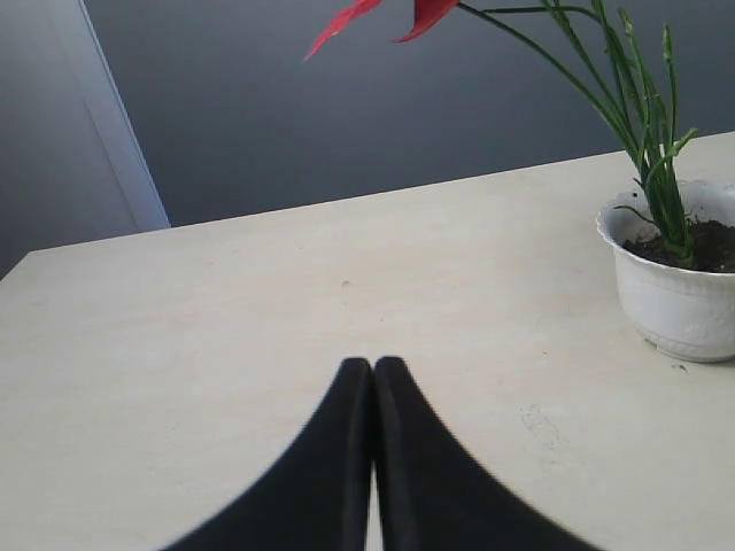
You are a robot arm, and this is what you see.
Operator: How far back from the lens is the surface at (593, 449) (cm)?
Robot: 33.8 centimeters
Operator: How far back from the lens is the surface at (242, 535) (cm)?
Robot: 6.0 centimeters
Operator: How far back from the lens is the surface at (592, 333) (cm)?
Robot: 42.6 centimeters
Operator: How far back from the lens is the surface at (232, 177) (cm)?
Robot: 102.8 centimeters
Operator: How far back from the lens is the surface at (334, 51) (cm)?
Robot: 92.7 centimeters
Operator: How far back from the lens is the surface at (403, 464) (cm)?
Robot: 7.6 centimeters
